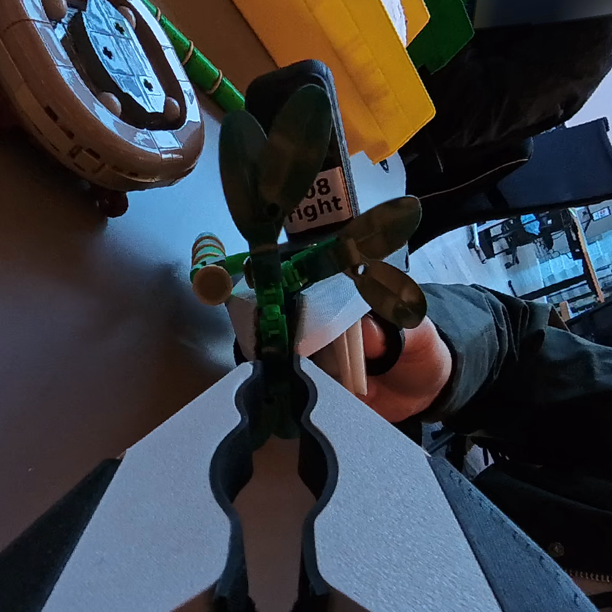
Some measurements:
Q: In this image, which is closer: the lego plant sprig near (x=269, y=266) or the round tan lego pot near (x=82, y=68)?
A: The lego plant sprig
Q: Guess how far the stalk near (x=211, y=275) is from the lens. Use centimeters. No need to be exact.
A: 20 centimetres
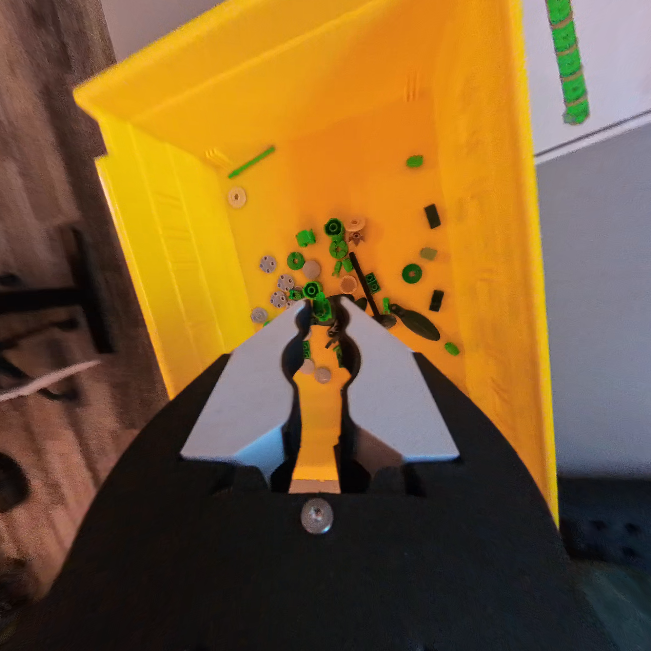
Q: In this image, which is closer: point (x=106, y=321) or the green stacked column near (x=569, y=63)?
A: The green stacked column near (x=569, y=63)
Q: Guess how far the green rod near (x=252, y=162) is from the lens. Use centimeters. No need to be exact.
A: 23 centimetres
